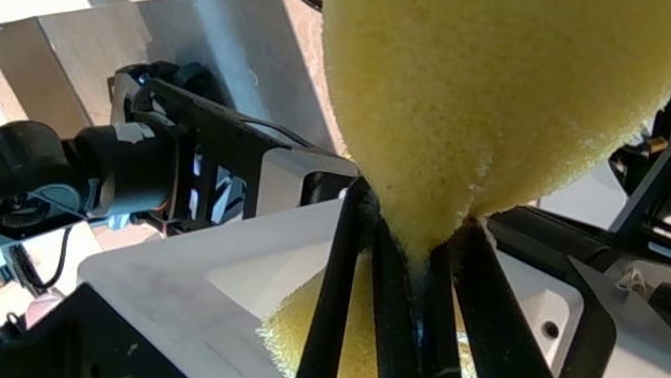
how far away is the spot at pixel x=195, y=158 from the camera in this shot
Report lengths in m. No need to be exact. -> 0.69
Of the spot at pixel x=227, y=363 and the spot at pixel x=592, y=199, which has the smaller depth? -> spot at pixel x=227, y=363
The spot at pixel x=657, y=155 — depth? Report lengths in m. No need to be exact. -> 1.11
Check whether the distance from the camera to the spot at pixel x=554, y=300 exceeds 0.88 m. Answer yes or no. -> no
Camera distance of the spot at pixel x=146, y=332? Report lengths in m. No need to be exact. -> 0.30
